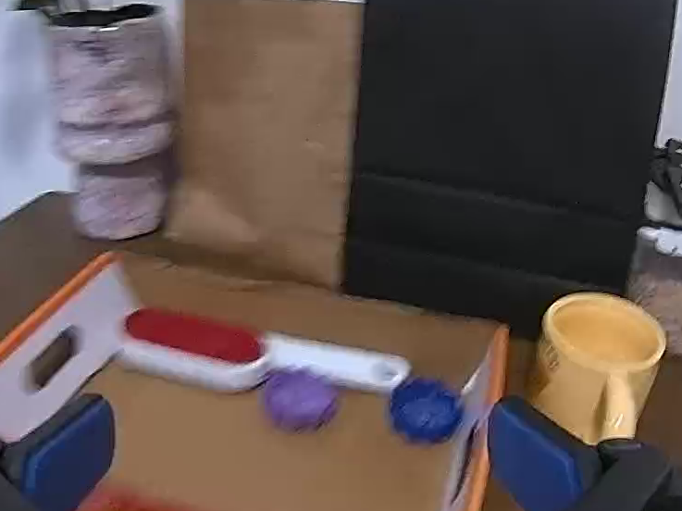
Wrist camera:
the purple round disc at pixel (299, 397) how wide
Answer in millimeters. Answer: 54 millimeters
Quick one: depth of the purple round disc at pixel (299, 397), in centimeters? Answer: 48.7 centimeters
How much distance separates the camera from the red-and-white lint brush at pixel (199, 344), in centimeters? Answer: 52.8 centimeters
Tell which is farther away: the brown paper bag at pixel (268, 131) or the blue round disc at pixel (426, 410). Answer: The brown paper bag
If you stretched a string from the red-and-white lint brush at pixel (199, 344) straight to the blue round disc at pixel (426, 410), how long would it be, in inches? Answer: 7.1 inches
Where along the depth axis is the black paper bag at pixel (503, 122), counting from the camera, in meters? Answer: 0.523 meters
